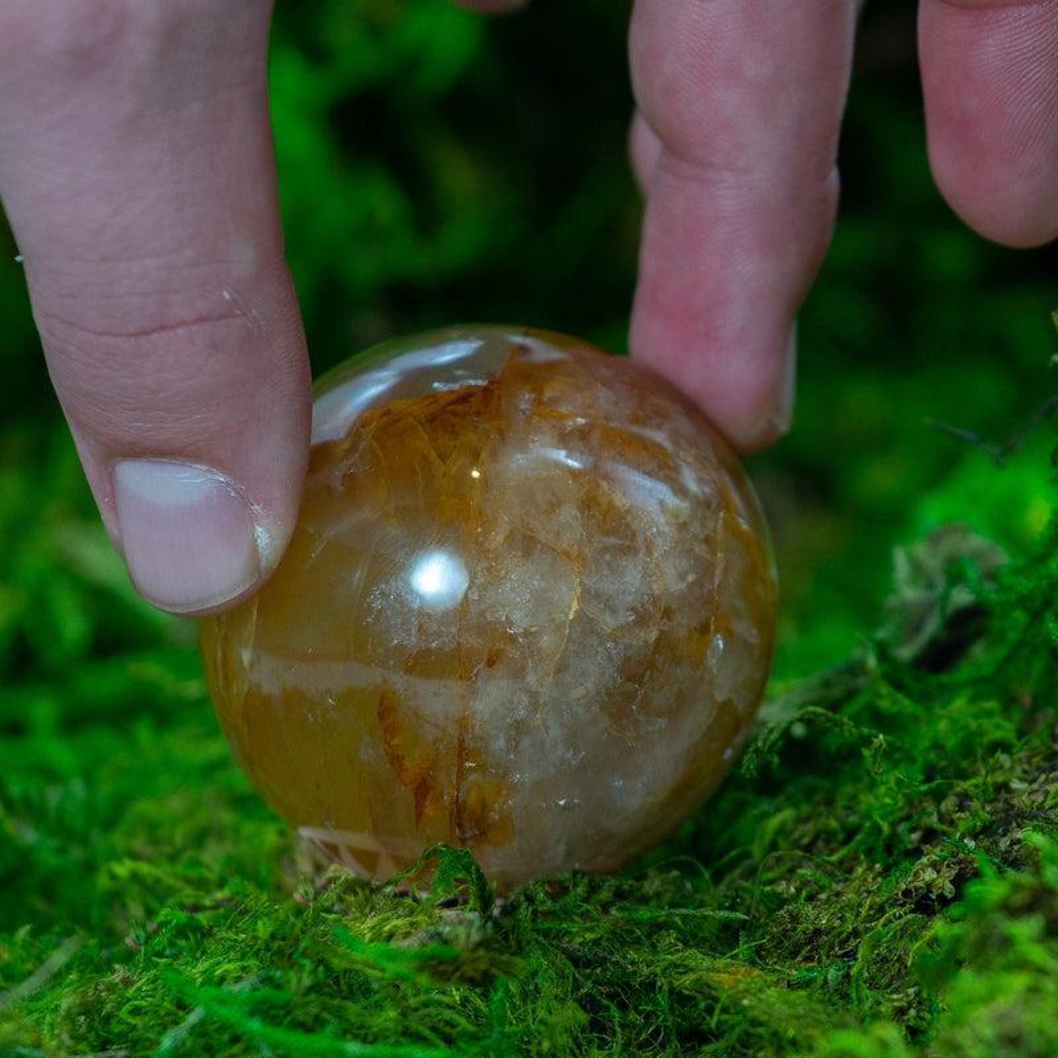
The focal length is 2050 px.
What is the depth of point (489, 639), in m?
0.20
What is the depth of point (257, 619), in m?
0.20
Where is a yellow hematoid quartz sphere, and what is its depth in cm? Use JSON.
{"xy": [500, 612], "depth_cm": 19.5}
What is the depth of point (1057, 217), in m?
0.24
